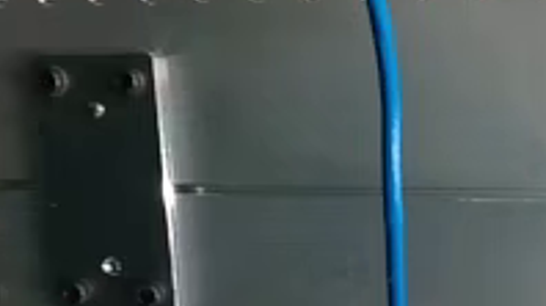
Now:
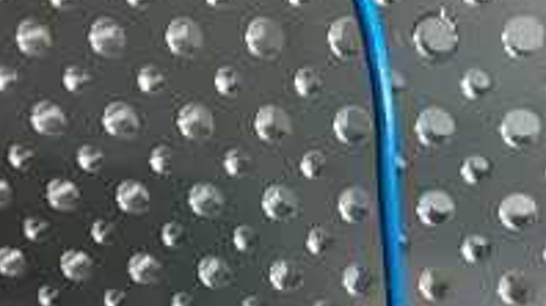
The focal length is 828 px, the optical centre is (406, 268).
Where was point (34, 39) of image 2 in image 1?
out of view
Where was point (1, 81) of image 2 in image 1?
out of view
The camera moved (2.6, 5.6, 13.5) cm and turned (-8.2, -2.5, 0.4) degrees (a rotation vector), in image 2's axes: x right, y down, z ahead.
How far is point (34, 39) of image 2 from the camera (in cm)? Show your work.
Same point in image 1: out of view, so can't triangulate
Estimated depth ≈ 20.8 cm
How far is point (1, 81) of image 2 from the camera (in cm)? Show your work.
Same point in image 1: out of view, so can't triangulate
Estimated depth ≈ 21.3 cm
